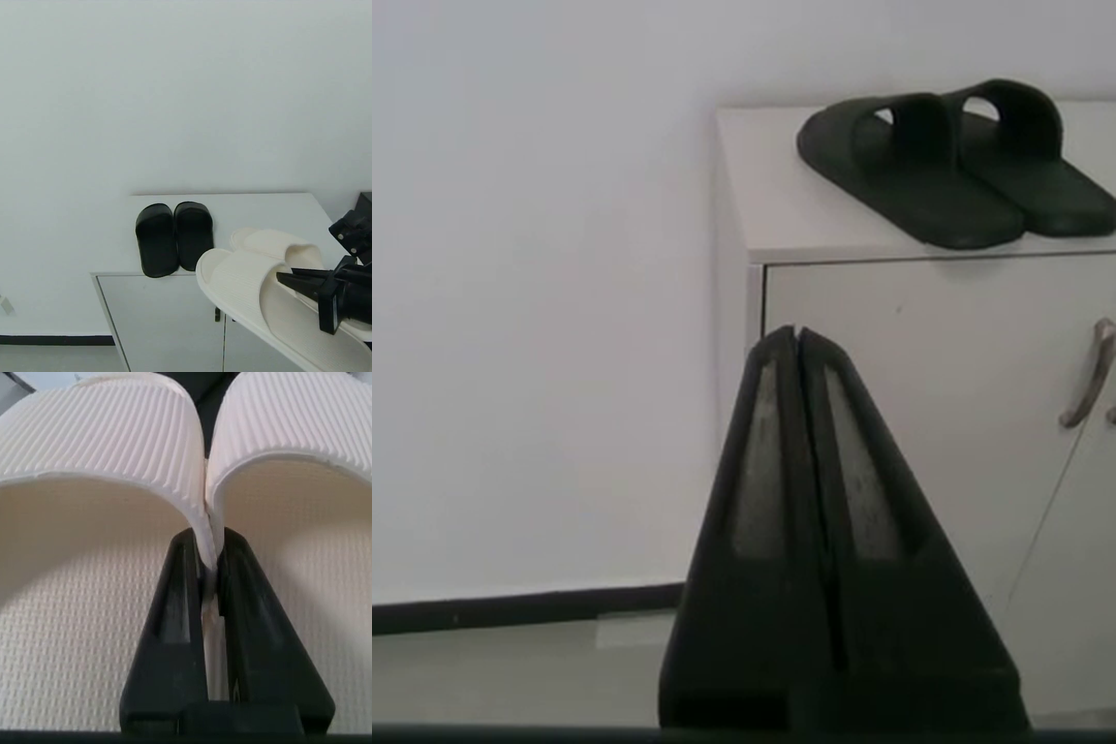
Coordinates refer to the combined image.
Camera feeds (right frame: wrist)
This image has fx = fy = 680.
Measured from the camera, the farther of the surface at x=536, y=338 and the black slippers @ x=961, y=164 is the surface at x=536, y=338.
Of the surface at x=554, y=149 and the cabinet @ x=951, y=373, the one sitting further away is the surface at x=554, y=149.
In camera coordinates, the surface at x=466, y=407 has a depth of 81.8 cm.
